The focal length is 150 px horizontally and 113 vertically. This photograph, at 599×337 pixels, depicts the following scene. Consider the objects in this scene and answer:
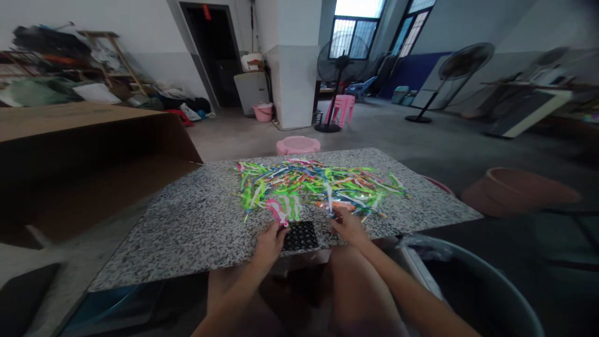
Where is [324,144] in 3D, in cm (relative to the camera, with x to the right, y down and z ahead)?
(44.2, -47.9, 206.5)

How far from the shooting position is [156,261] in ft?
1.252

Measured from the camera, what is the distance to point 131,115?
507mm

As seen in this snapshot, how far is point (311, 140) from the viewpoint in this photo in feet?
3.704

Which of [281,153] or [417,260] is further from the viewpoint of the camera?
[281,153]

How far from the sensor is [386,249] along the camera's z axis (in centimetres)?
62.1

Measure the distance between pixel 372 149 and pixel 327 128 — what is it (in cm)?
169.8

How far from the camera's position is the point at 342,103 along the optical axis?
7.531 ft

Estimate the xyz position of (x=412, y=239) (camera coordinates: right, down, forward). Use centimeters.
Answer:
(47.7, 36.3, 59.2)

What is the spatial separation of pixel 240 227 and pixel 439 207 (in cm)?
70.5

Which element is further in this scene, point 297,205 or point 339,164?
point 339,164

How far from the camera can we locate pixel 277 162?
0.771m

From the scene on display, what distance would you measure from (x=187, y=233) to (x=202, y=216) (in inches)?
2.86

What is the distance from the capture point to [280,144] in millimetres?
1104

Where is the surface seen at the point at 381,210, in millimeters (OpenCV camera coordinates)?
(310, 185, 519)

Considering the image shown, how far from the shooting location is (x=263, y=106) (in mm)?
2579

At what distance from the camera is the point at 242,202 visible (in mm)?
536

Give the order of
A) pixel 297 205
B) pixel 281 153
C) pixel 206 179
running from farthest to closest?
1. pixel 281 153
2. pixel 206 179
3. pixel 297 205

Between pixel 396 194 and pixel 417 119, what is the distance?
3.570 m

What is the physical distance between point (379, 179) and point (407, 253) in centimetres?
35.9

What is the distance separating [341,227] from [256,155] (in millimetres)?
1511

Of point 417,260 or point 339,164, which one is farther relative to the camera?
point 339,164

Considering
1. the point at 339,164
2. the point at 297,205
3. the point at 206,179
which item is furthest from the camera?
the point at 339,164
